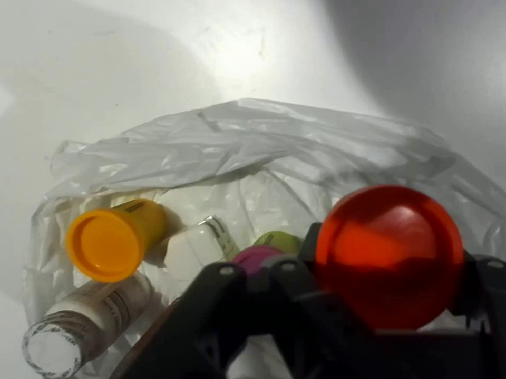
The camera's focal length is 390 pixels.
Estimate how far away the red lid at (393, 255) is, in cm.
13.5
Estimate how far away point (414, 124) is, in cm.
26.6
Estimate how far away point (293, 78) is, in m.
0.268
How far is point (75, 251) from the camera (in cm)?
25.6
